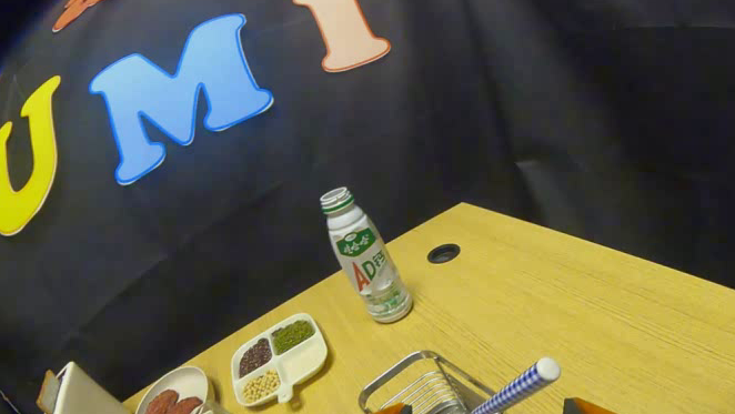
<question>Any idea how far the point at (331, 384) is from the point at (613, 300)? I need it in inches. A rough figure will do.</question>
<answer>about 14 in</answer>
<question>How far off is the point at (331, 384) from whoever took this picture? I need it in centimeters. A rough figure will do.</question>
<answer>about 40 cm</answer>
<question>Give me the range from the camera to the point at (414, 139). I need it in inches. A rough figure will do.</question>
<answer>about 36 in</answer>
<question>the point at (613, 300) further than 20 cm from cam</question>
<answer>yes</answer>
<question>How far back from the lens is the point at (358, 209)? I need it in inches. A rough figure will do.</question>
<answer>about 18 in</answer>
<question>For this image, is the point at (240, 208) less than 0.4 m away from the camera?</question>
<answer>no</answer>
